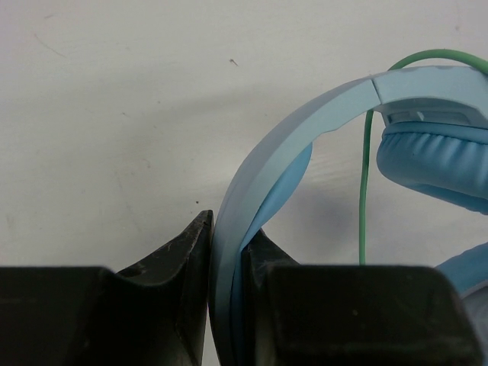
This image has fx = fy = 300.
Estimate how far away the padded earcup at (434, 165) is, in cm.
12.5
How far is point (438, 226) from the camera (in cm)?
31.5
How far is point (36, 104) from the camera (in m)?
0.296
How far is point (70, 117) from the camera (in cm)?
29.7
